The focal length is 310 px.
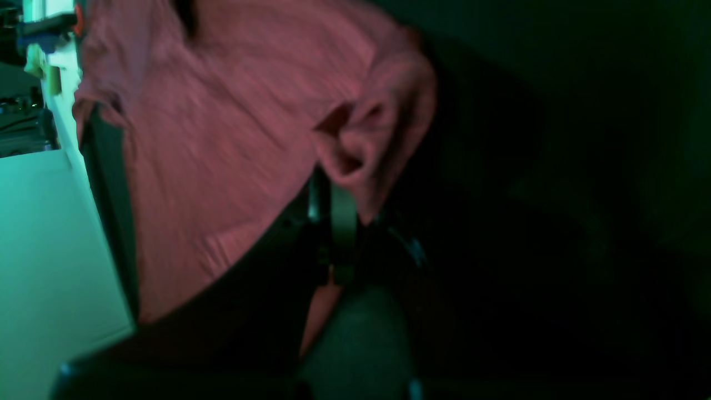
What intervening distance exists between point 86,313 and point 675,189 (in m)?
0.928

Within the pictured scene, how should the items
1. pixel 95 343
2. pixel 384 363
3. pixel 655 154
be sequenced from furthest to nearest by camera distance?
pixel 95 343
pixel 384 363
pixel 655 154

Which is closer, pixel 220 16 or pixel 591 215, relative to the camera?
pixel 591 215

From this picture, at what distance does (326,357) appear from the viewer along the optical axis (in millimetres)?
185

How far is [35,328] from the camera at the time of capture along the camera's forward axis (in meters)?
0.621

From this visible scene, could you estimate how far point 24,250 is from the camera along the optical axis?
2.211 feet

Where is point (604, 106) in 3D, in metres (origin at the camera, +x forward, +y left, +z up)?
(0.075, -0.062, 0.023)

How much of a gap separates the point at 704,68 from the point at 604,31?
0.069ft

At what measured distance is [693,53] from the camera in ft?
0.206

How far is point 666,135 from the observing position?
0.226 feet

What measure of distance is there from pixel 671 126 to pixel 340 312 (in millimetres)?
150

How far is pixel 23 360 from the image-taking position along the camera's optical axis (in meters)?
0.591

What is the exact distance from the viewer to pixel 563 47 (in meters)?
0.078

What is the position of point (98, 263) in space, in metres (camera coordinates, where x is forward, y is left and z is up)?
(0.712, 0.610, -0.148)

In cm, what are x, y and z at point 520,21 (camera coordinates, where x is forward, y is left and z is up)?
(8.3, -4.5, 4.9)

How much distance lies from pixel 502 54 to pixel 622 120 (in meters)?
0.035

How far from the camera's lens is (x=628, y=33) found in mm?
69

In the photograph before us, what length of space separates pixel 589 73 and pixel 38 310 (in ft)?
3.148

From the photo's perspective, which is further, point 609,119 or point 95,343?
point 95,343

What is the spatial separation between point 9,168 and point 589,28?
1141mm

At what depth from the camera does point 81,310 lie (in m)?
0.661

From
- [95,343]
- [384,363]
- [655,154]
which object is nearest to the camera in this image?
[655,154]

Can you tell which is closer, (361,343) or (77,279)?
(361,343)
